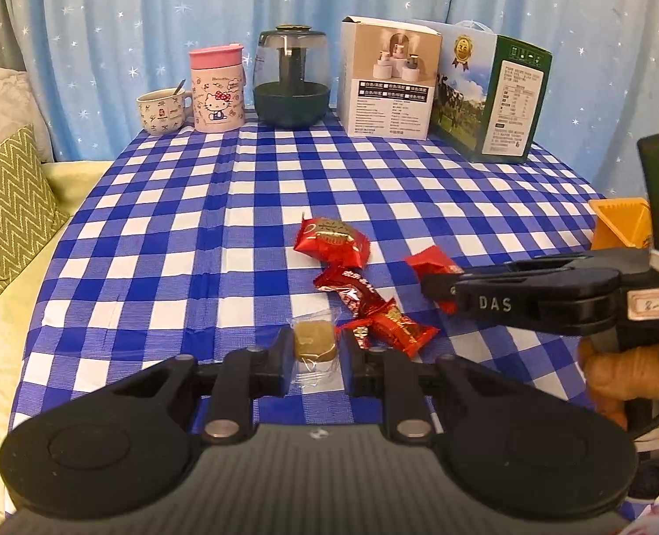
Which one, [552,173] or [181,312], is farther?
[552,173]

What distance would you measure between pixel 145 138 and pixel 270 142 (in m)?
0.222

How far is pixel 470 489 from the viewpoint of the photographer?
43 millimetres

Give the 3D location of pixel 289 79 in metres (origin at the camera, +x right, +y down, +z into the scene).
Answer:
(-0.060, -0.294, 0.449)

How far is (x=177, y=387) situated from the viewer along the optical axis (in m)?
0.074

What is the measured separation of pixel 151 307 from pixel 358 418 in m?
0.170

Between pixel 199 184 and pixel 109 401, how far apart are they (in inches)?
12.79

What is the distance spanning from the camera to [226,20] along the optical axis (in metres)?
0.568

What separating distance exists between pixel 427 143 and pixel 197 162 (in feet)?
1.149

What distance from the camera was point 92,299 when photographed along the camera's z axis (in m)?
0.221

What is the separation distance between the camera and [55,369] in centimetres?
17.1

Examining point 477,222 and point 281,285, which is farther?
point 477,222

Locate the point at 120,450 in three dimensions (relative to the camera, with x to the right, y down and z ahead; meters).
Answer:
(-0.040, 0.036, 0.046)

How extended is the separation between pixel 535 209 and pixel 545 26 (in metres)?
0.584

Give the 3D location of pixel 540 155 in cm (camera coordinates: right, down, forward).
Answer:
(41.3, -21.2, 51.4)

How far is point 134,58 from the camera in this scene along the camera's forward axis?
2.016ft

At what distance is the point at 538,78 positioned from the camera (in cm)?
35.3

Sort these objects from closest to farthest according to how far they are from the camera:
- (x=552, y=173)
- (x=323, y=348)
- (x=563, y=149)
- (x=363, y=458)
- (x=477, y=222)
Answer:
(x=363, y=458)
(x=323, y=348)
(x=477, y=222)
(x=552, y=173)
(x=563, y=149)

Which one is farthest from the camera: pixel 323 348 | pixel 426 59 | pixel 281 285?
pixel 426 59

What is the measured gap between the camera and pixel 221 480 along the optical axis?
46 millimetres

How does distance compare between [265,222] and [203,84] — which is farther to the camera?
[203,84]

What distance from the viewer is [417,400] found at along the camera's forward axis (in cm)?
7.2

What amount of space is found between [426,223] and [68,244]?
0.373 m
